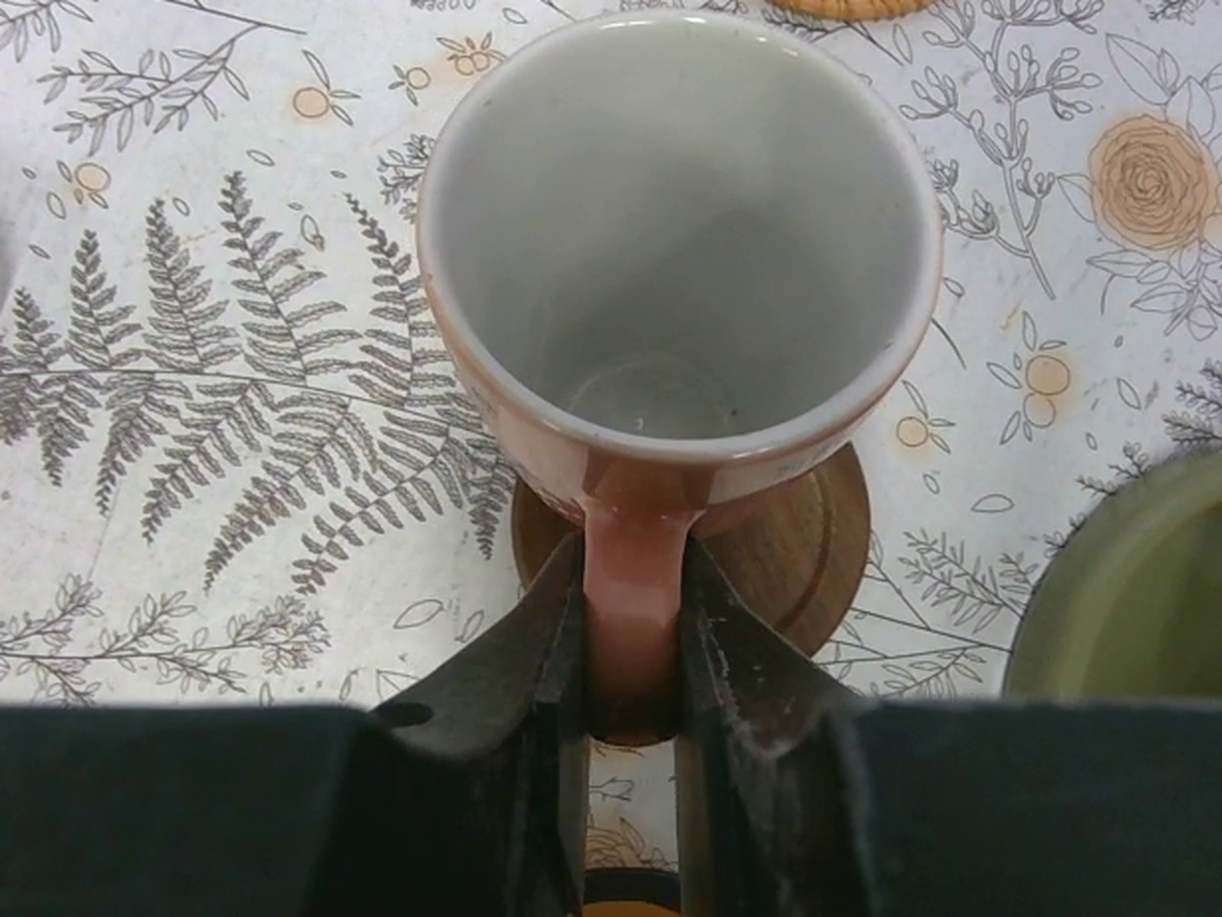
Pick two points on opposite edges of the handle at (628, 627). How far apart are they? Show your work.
Actual size ≈ 3.3 cm
Edges: (615, 743), (641, 512)
Apparent size = √((641 − 615)² + (743 − 512)²) = 232 px
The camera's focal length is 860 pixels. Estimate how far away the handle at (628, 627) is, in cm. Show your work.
Depth = focal length × actual size ÷ apparent size = 860 × 3.3 ÷ 232 = 12.2 cm
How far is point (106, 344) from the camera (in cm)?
20.7
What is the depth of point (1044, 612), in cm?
22.2
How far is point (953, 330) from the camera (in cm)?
23.1
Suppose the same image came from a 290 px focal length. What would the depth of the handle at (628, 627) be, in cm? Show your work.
Depth = focal length × actual size ÷ apparent size = 290 × 3.3 ÷ 232 = 4.1 cm
